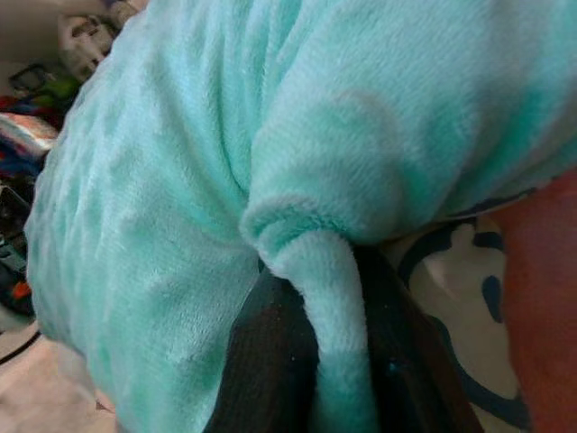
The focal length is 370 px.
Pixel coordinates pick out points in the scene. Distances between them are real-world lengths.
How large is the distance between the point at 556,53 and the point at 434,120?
2.3 cm

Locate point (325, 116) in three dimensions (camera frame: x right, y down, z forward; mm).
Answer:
(6, -17, 63)

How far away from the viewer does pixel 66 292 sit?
0.141 m

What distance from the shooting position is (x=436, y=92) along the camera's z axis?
0.201ft

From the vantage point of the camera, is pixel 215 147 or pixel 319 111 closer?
pixel 319 111

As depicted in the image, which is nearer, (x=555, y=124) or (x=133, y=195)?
(x=555, y=124)

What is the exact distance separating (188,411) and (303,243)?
57 mm

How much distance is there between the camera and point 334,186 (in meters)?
0.060

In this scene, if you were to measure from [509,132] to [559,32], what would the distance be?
0.056ft

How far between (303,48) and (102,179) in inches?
3.15

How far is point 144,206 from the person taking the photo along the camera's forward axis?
10.4 centimetres

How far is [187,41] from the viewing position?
0.109 m

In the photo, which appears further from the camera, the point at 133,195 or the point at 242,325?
the point at 133,195

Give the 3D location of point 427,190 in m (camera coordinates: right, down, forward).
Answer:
(0.026, -0.004, 0.067)

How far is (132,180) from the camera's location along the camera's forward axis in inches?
4.25

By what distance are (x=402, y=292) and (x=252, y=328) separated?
26 millimetres

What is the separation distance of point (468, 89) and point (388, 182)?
20mm

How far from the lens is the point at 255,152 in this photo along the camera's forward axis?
76mm

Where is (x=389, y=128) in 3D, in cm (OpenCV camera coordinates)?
(1.7, -1.5, 6.2)

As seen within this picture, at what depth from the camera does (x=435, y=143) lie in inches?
2.49

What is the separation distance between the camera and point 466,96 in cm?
6.0
